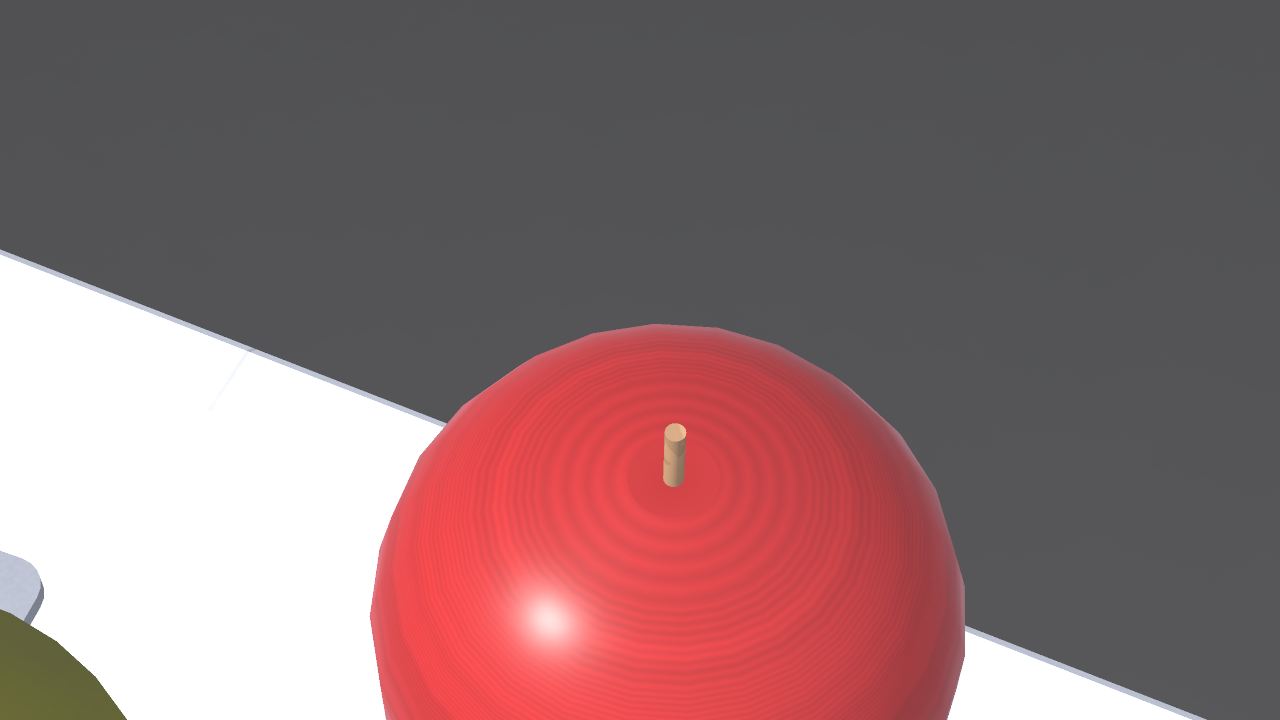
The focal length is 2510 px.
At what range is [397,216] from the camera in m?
1.281

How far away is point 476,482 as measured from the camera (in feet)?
1.004

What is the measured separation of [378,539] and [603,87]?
0.969 metres

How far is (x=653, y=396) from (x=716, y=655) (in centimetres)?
3.4

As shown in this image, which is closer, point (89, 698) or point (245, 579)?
point (89, 698)

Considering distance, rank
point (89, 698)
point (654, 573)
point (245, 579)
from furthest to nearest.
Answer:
point (245, 579)
point (654, 573)
point (89, 698)

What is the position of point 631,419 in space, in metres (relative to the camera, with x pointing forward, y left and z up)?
(0.305, 0.001, -0.007)

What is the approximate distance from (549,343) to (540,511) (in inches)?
37.01

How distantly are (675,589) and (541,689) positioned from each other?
0.020 m

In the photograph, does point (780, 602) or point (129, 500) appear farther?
point (129, 500)

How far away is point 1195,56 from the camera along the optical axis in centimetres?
134.5

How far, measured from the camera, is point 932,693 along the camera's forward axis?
309 mm

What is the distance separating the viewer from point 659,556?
294 millimetres

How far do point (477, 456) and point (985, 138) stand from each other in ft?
3.384

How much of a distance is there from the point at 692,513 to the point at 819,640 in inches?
0.83

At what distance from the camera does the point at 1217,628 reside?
45.42 inches

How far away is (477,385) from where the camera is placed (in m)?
1.224

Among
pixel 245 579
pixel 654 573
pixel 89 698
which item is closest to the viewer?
pixel 89 698

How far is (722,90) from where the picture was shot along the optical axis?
4.360 ft

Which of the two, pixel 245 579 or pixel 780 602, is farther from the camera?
pixel 245 579

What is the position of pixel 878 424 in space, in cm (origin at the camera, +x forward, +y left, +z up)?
(31.9, -3.0, -0.8)

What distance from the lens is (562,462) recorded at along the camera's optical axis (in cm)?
30.2

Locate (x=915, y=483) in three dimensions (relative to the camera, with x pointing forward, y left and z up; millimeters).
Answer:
(315, -35, -15)
